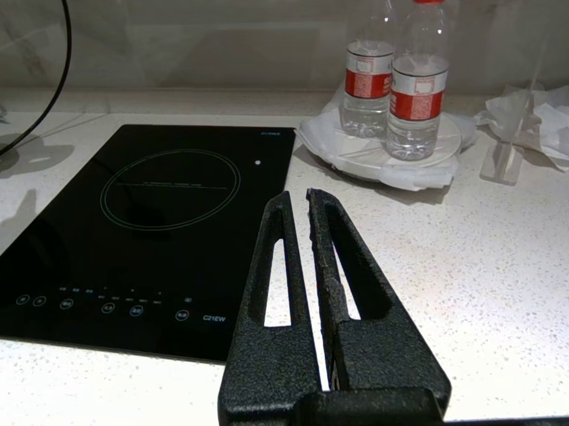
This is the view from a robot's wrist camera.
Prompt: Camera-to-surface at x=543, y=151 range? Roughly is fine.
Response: The distance from the camera to the surface at x=543, y=151 is 546 mm.

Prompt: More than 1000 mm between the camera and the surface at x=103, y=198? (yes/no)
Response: no

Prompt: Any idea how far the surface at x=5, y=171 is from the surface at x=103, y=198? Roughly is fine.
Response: The direct distance between the surface at x=5, y=171 and the surface at x=103, y=198 works out to 206 mm.

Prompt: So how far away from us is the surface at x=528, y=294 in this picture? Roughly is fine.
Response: The surface at x=528, y=294 is at a depth of 395 mm.

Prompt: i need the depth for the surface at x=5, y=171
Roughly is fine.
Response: The distance between the camera and the surface at x=5, y=171 comes out to 603 mm.

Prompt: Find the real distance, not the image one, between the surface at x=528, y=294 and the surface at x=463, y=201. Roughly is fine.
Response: A string stretched from the surface at x=528, y=294 to the surface at x=463, y=201 would measure 148 mm.

